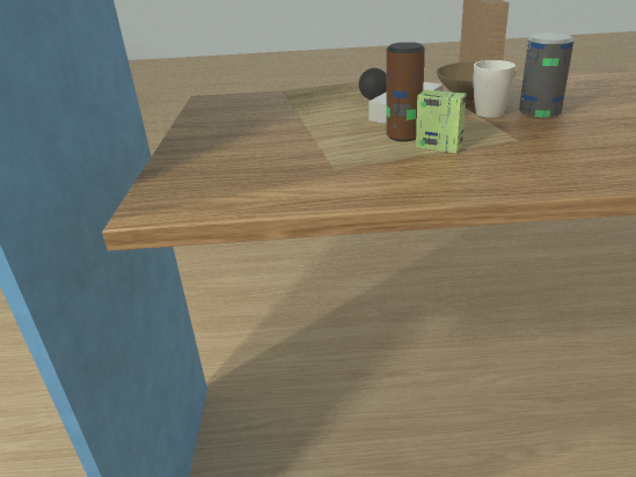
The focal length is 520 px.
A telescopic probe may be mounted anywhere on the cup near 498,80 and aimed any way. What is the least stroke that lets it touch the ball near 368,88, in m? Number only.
0.154
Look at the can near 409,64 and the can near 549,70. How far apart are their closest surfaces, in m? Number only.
0.187
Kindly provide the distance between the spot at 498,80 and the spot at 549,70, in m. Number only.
0.075
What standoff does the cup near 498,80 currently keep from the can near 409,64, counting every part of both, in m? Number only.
0.116
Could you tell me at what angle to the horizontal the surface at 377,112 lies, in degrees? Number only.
90
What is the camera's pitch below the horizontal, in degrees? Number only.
32
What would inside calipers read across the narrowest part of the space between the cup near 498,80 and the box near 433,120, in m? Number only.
0.123
